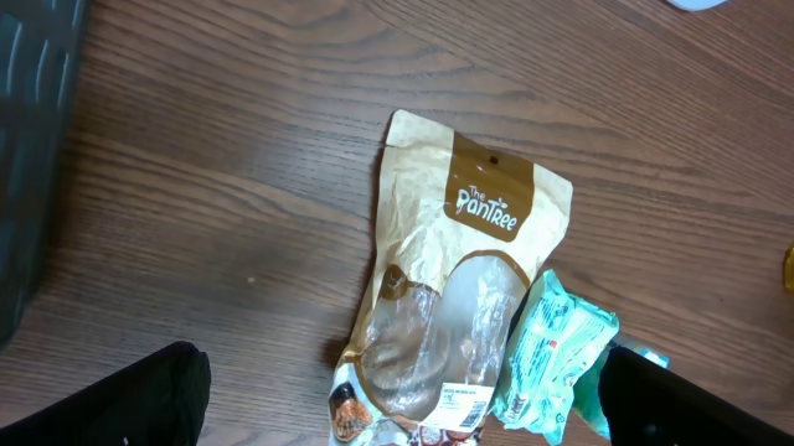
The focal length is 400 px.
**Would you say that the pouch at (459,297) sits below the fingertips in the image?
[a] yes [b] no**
[b] no

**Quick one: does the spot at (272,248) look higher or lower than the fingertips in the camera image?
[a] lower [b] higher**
[b] higher

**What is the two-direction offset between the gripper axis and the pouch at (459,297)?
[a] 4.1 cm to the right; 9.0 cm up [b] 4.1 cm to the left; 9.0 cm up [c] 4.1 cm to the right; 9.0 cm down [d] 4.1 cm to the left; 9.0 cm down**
[c] 4.1 cm to the right; 9.0 cm down

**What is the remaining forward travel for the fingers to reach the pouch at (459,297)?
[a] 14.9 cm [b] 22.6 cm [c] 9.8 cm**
[a] 14.9 cm

